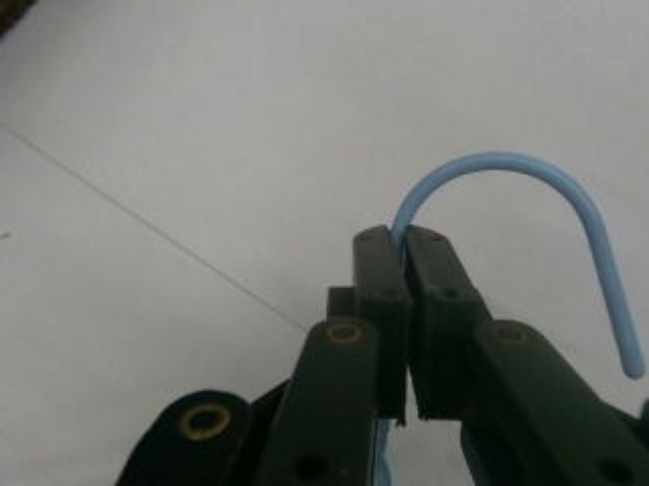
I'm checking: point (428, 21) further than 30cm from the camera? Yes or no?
No.

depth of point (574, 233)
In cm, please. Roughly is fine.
16cm.

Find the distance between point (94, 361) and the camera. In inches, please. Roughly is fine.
7in.

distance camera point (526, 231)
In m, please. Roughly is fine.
0.16m.

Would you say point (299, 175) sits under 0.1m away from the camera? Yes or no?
No.

